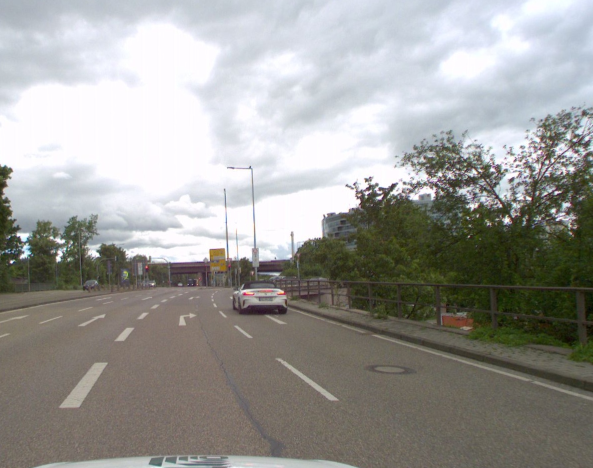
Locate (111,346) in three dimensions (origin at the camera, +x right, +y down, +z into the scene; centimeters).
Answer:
(-399, 239, 974)

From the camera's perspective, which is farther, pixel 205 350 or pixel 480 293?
pixel 480 293

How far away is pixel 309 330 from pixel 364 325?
1.70 metres

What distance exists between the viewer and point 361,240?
2215 cm

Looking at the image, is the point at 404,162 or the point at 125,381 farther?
the point at 404,162

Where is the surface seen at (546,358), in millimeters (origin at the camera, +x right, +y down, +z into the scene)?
(3638, 1915, 8390)

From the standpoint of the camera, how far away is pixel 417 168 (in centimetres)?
1428

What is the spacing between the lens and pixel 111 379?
6605 millimetres

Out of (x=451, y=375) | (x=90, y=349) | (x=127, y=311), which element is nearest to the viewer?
(x=451, y=375)

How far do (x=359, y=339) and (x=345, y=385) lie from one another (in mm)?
4973

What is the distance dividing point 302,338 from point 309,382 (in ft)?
15.4

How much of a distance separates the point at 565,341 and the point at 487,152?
5.15 meters

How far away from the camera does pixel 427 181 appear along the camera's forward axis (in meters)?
13.8

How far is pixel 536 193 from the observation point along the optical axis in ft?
43.7

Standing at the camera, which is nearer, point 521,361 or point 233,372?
point 233,372

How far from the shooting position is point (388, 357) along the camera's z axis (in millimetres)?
9144

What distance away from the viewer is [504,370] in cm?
828

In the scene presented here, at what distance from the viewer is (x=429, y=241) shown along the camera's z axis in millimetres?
16536

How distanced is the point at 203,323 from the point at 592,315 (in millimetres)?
9893

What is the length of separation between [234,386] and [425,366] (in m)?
3.47

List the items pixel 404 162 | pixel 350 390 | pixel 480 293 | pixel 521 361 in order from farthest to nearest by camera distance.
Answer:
pixel 404 162, pixel 480 293, pixel 521 361, pixel 350 390

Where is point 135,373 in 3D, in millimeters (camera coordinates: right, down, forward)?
(-2516, 2149, 7092)

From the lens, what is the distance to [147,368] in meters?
7.51
